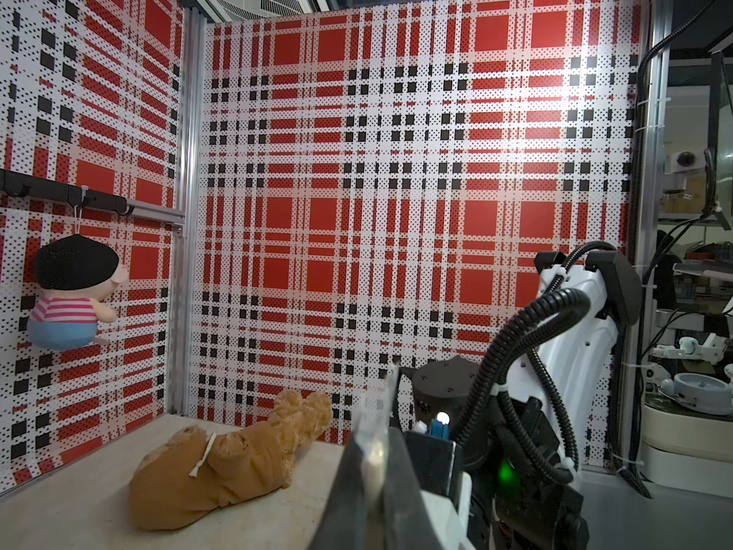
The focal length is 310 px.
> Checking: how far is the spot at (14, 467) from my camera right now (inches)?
20.8
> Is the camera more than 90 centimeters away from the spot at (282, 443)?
no
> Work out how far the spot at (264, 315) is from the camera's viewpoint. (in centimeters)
78.5
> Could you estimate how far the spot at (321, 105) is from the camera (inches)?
29.4
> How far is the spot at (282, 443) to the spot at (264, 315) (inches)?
13.4
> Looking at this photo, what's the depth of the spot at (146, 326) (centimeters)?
74.0
